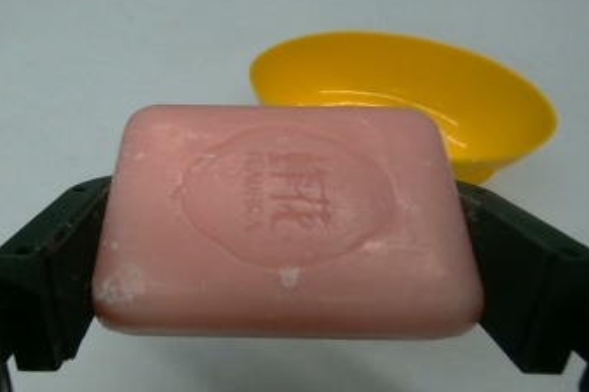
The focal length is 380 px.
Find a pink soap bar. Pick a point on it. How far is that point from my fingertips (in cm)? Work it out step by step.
Where the fingertips would meet: pixel (271, 204), depth ≈ 11.2 cm
Pink soap bar: pixel (284, 232), depth ≈ 7.1 cm
Forward = object depth - fingertip depth = 7.1 - 11.2 = -4.1 cm
Right of the fingertips ≈ -0.1 cm
Down from the fingertips ≈ 0.3 cm
Straight-line distance = sqrt(forward^2 + right^2 + down^2) = sqrt((-4.1)^2 + (-0.1)^2 + 0.3^2) = 4.1 cm
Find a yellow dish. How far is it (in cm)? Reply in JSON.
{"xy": [361, 68], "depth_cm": 19.6}
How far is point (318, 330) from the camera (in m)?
0.068
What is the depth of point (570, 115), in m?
0.214
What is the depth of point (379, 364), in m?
0.153
